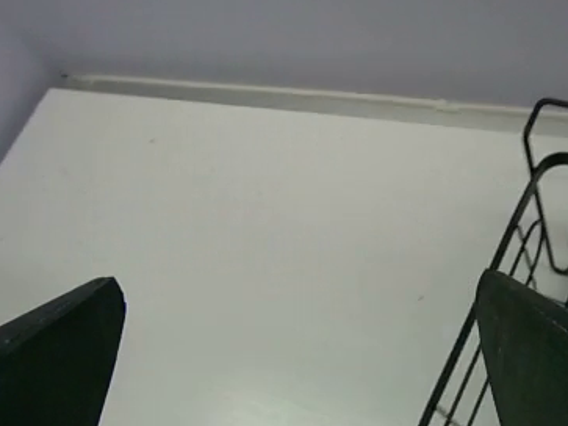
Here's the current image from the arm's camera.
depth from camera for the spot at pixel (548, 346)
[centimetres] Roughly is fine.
10 centimetres
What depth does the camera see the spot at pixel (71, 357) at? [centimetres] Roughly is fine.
12 centimetres
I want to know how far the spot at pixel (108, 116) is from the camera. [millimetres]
852 millimetres
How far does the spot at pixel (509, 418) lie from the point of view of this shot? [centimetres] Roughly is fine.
12 centimetres
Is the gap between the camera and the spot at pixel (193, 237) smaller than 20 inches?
No
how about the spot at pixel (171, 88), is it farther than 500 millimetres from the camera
Yes
